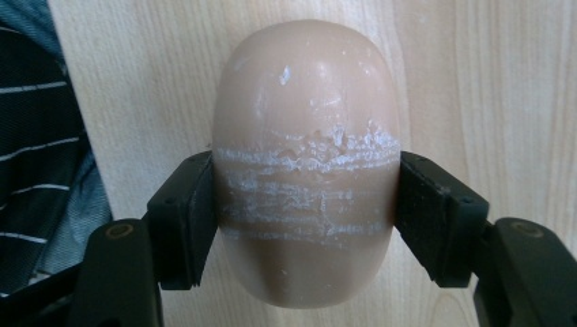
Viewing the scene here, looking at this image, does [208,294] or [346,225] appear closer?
[346,225]

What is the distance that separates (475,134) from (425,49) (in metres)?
0.04

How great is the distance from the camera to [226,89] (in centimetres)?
7.7

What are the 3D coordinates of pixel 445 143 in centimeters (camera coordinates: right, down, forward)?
(6.2, -0.8, 11.5)

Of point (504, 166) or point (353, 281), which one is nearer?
point (353, 281)

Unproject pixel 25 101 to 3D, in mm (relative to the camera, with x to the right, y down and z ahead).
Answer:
(-107, -25, 119)

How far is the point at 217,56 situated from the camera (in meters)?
0.10

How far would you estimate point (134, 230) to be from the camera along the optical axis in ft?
0.21

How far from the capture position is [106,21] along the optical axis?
0.322 feet

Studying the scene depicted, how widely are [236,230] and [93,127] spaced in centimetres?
6.7

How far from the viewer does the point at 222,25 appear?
0.332ft

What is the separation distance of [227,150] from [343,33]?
43 mm

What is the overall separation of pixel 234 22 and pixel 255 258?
3.06 inches

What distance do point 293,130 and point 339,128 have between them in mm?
11

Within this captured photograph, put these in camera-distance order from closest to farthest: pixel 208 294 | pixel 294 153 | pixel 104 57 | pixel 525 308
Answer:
pixel 525 308, pixel 294 153, pixel 104 57, pixel 208 294

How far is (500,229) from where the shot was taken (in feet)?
0.21

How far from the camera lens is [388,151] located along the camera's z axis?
0.08 metres

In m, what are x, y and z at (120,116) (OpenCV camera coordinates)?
(-0.059, -0.017, 0.104)

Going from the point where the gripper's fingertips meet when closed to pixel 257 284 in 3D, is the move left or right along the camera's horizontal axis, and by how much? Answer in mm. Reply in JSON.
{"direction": "left", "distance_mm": 17}

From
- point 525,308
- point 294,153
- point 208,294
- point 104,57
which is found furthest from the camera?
point 208,294

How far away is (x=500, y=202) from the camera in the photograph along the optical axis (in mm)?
122

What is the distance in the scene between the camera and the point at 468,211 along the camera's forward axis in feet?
0.22

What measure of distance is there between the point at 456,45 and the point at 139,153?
0.12 meters

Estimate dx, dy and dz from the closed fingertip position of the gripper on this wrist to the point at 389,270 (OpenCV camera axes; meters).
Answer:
(0.034, 0.039, 0.012)

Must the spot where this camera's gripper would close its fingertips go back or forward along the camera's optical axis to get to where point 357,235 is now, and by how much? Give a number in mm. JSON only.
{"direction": "back", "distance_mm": 35}

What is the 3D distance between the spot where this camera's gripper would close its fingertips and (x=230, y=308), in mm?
64

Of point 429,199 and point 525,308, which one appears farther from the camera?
point 429,199
